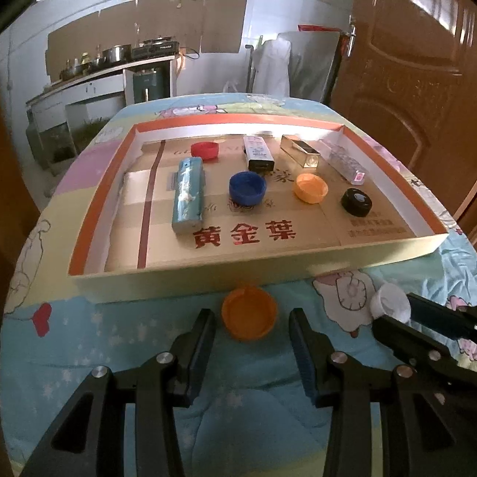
Q1. Quick check: width of the orange cap at <248, 310>?
a: 1.9 in
b: 0.7 in
c: 1.2 in
d: 0.4 in
A1. c

Q2. Checking: how far is the orange cap at <248, 310> from my camera right now?
a: 9.1 in
b: 4.9 in
A2. b

